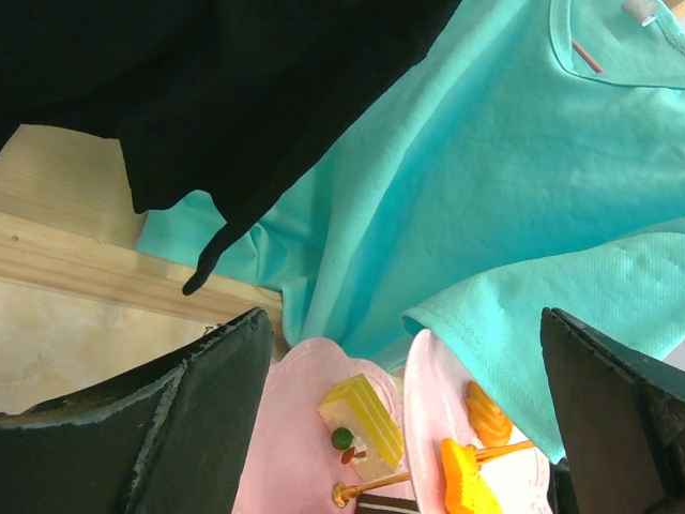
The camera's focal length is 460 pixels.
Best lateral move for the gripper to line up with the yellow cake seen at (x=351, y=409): left.
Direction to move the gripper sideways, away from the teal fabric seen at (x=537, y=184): left.
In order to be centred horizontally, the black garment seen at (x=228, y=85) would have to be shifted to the right.
